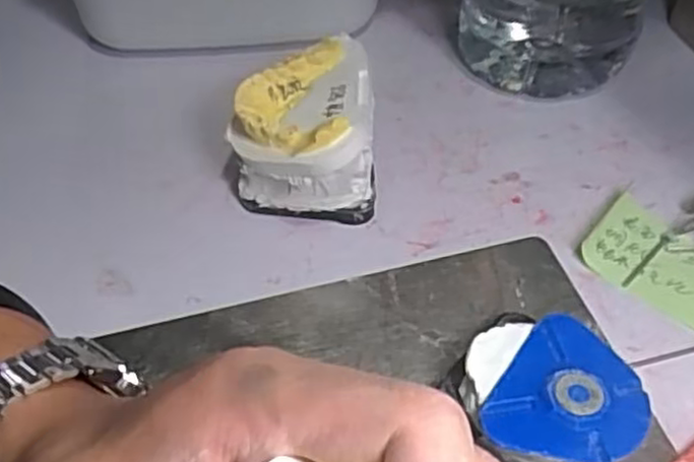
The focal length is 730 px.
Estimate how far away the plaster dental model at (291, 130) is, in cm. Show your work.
Opposite edges: (342, 36), (344, 224)
Real size: about 9.1 cm
Apparent size = sqrt((344 - 342)^2 + (224 - 36)^2) = 188 px
Distance = focal length * real size / apparent size = 730 * 9.1 / 188 = 35.3 cm
